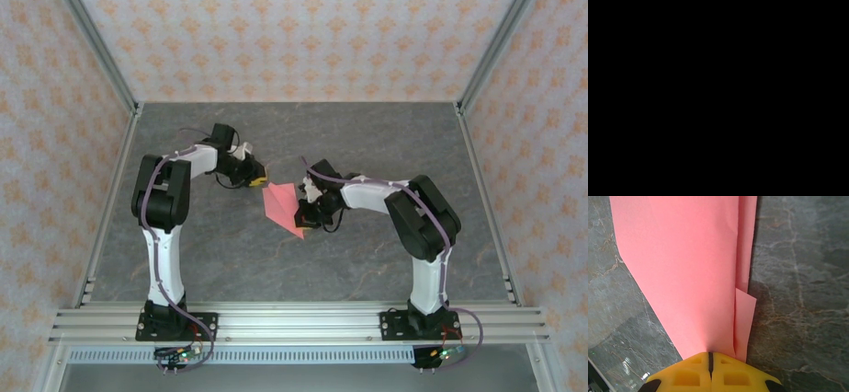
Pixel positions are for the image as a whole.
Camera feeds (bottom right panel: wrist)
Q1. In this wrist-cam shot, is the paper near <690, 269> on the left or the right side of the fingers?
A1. From what I can see, left.

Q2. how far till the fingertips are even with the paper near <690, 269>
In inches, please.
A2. Roughly 0.3 in ahead of the tips.

